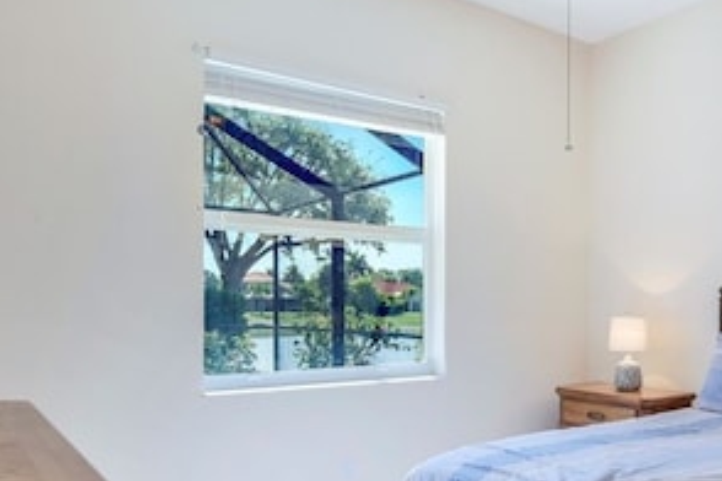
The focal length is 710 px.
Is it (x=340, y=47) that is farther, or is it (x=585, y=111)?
(x=585, y=111)

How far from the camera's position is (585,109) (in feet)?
14.7

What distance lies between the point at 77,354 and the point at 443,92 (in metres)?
2.19

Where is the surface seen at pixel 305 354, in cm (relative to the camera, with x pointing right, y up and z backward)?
(-25, -58, -361)

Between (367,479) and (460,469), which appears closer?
(460,469)

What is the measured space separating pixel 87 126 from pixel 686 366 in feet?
10.3

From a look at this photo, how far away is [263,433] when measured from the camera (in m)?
3.33

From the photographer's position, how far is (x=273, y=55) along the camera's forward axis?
3475 mm

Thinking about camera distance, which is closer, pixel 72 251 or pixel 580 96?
pixel 72 251

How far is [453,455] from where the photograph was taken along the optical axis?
231 centimetres

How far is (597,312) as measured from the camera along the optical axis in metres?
4.31

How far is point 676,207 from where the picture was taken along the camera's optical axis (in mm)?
3816

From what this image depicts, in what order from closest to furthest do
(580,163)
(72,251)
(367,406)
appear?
(72,251) < (367,406) < (580,163)

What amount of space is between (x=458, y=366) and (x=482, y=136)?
1.32 metres

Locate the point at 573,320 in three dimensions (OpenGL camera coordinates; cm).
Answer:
(136, -51, -431)

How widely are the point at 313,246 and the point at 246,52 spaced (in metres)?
0.93

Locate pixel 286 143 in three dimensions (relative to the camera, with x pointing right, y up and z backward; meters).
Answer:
(-0.33, 0.46, -3.63)

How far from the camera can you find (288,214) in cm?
359

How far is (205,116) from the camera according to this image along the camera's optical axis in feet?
11.2

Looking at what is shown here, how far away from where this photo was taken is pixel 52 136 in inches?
120

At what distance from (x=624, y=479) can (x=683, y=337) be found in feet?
6.96

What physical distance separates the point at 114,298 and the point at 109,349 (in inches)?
8.1

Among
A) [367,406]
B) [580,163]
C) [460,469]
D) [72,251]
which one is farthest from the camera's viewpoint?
[580,163]
